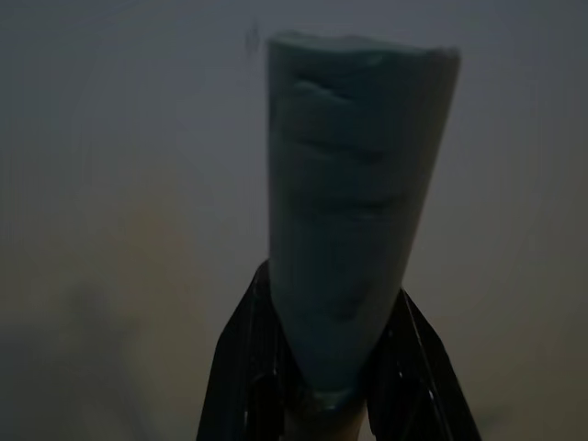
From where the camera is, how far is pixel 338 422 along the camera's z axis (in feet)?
0.253

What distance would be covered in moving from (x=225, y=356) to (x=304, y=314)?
1.6 centimetres

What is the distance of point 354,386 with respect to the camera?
0.074 meters

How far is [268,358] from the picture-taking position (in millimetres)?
65

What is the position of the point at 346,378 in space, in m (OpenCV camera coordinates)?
(0.010, 0.031, 0.072)

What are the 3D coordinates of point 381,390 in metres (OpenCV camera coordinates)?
(0.016, 0.031, 0.069)

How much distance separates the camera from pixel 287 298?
0.221 ft

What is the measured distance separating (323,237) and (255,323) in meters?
0.022

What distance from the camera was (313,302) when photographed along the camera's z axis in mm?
66

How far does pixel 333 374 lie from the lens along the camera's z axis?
7.1 centimetres

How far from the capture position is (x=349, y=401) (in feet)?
0.245

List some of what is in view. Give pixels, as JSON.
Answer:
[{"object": "broom handle", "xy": [353, 248]}]

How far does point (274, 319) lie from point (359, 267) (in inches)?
0.75

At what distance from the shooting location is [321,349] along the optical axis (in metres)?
0.069
